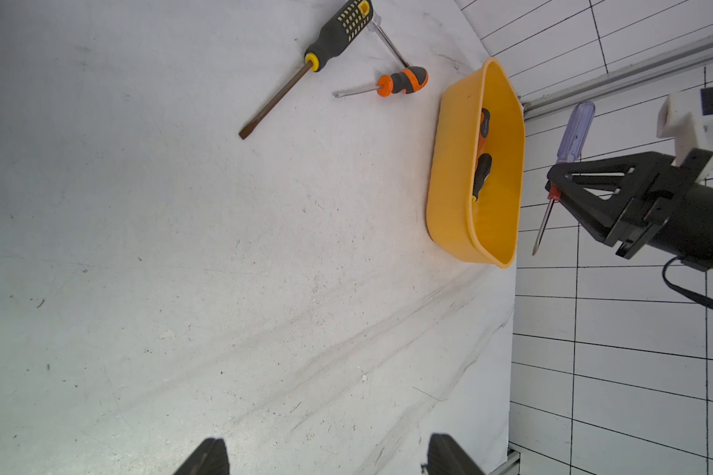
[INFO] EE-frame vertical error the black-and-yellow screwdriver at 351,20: Up 0.153 m.
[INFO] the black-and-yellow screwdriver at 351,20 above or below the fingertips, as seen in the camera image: Above.
